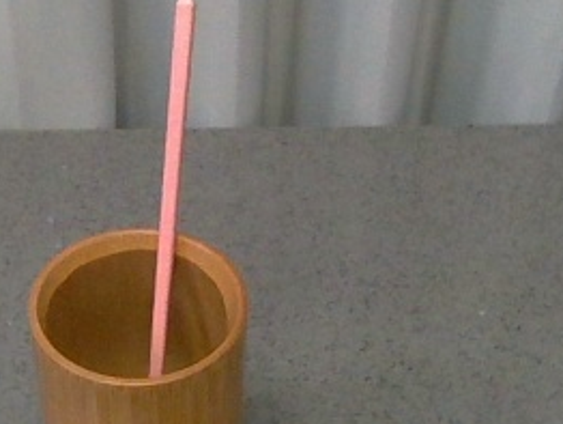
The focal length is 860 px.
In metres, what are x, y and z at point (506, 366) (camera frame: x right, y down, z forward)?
(0.117, 0.080, 0.485)

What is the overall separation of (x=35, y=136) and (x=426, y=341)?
12.54 inches

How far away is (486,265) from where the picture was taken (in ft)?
1.80

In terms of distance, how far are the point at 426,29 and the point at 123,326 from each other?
1.371 feet

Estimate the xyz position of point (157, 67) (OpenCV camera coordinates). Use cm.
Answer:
(-9.5, -11.1, 64.9)

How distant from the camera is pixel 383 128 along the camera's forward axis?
2.206 feet

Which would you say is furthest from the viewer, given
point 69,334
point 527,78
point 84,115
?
point 527,78

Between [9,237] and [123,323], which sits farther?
[9,237]

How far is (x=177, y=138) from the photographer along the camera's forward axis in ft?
1.09

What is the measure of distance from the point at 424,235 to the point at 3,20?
32.2 centimetres

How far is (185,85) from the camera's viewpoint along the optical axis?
0.33 m

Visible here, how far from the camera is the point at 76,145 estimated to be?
62.0 centimetres

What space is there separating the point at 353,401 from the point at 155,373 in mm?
143

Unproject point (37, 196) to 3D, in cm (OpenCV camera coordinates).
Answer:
(-16.5, -1.0, 56.7)

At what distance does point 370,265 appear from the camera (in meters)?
0.54

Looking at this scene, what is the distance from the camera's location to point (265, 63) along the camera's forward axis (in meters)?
0.67

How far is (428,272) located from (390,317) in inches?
1.94

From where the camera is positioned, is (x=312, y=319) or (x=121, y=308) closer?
(x=121, y=308)

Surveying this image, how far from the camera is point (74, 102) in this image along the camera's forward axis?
62.9 centimetres

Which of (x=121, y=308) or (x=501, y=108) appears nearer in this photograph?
(x=121, y=308)

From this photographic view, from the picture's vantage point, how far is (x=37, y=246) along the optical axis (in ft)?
1.73

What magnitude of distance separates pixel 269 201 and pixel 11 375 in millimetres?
215

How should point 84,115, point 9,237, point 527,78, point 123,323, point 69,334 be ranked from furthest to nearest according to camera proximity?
point 527,78 > point 84,115 > point 9,237 > point 123,323 > point 69,334
